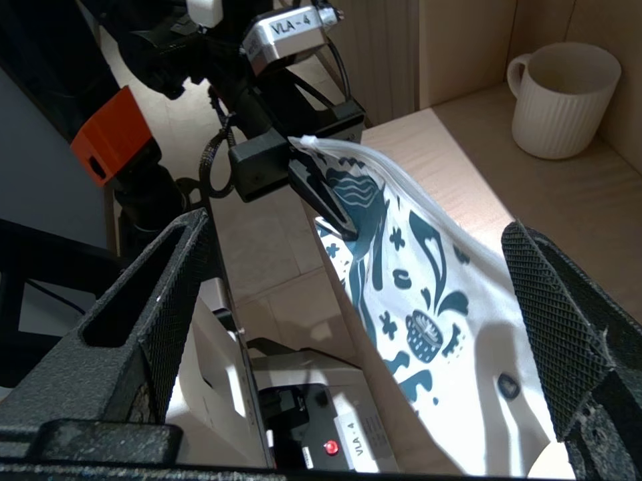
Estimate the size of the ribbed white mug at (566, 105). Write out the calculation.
Actual size ≈ 12.5 cm
Endpoints: (561, 42), (571, 155)
Size in pixels = √((571 − 561)² + (155 − 42)²) = 113 px
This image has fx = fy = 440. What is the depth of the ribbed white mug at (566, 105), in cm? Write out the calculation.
Distance = focal length × actual size / size in pixels = 440 × 12.5 / 113 = 48.7 cm
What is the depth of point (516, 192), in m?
0.487
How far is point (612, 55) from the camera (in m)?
0.462
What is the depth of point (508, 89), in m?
0.586
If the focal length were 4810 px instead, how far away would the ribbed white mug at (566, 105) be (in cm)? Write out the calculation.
Distance = focal length × actual size / size in pixels = 4810 × 12.5 / 113 = 532.1 cm
